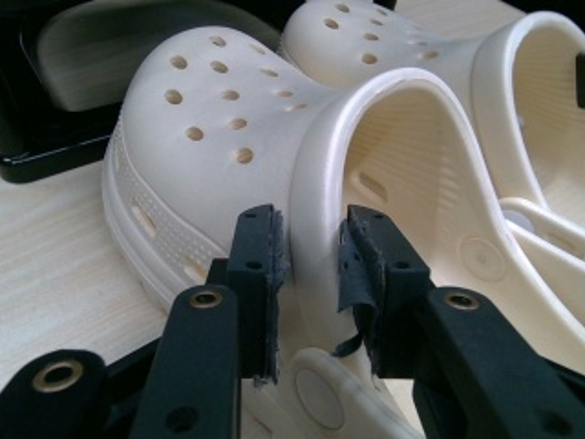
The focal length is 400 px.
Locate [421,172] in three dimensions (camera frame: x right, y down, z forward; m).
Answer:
(0.050, -0.018, 0.155)

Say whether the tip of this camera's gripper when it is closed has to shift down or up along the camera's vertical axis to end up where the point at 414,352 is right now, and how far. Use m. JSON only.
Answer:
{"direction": "down", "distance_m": 0.018}

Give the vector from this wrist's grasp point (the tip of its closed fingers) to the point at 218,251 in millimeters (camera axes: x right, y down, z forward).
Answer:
(-28, 2, 8)

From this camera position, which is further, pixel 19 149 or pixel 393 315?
pixel 19 149

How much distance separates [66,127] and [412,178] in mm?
176

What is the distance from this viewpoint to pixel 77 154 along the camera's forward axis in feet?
0.666

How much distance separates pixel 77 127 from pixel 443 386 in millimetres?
213

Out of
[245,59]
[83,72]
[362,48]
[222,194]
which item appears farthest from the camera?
[83,72]

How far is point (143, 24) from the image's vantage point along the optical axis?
313 mm

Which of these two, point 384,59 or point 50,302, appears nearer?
point 50,302

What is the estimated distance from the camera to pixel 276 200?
112mm

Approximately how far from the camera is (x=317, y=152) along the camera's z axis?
0.333 feet

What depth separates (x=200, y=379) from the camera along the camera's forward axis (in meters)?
0.052

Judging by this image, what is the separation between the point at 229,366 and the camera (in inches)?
2.16

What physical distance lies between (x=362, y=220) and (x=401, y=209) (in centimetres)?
8.3

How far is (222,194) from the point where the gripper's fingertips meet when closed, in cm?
3.5

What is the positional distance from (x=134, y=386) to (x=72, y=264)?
0.428 feet

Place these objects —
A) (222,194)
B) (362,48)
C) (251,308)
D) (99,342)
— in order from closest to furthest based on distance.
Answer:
(251,308), (222,194), (99,342), (362,48)

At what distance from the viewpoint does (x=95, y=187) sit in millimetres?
201

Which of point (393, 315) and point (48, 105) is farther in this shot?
point (48, 105)

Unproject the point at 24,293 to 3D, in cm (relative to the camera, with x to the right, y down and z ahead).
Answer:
(-11.2, 3.1, 16.0)

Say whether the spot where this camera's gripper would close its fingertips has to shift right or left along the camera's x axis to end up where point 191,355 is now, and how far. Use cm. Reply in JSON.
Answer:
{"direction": "left", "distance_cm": 2.0}

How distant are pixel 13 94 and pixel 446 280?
0.211 metres

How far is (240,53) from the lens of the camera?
7.05 inches

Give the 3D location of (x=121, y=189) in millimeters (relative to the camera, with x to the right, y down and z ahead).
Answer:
(-70, -12, 159)

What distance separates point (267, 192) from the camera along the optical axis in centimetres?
11.7

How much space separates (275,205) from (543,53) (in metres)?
0.146
